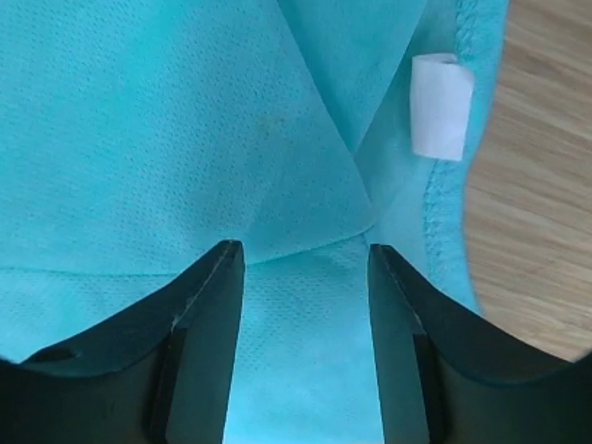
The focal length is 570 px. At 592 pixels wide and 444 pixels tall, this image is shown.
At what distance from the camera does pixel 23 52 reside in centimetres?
14.5

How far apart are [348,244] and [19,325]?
103 mm

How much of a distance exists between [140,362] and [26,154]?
0.108 m

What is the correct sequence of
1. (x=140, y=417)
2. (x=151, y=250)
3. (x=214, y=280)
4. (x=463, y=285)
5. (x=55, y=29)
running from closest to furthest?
(x=140, y=417) → (x=214, y=280) → (x=55, y=29) → (x=151, y=250) → (x=463, y=285)

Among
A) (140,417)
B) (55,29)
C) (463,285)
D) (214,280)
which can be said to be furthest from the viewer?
(463,285)

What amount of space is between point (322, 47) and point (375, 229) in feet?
0.188

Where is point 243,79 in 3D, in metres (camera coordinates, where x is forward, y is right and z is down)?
(0.149, -0.014, -0.038)

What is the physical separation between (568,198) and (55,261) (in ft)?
0.521

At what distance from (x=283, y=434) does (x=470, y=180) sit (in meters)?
0.105

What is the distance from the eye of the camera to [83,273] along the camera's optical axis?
17.0cm

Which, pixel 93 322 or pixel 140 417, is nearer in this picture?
pixel 140 417

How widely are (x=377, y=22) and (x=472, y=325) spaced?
9.2 cm

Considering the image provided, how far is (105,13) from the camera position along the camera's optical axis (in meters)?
0.142

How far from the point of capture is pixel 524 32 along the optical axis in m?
0.154

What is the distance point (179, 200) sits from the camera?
161 millimetres

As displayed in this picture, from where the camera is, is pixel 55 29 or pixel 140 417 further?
pixel 55 29

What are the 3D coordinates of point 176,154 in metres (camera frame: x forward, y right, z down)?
(0.156, -0.033, -0.019)

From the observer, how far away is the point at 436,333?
0.282ft

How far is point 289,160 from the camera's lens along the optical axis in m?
0.159

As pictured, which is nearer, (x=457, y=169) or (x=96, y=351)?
(x=96, y=351)

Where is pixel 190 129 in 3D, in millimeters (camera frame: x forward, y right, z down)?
(154, -28, -25)

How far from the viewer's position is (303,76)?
15.1 centimetres

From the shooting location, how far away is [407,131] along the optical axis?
6.49 inches
